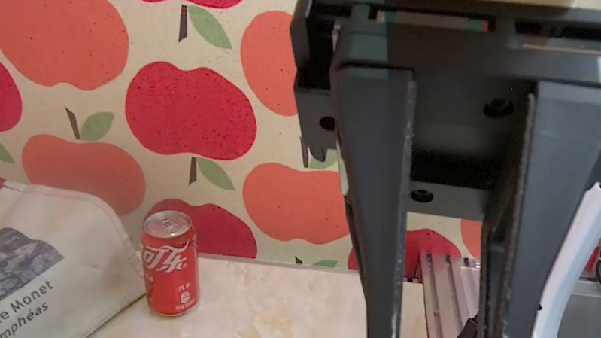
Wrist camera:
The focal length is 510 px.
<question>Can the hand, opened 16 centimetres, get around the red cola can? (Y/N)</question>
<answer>Y.</answer>
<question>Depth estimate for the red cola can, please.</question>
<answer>Approx. 60.1 centimetres.</answer>
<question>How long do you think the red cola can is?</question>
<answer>Approx. 12.8 centimetres.</answer>
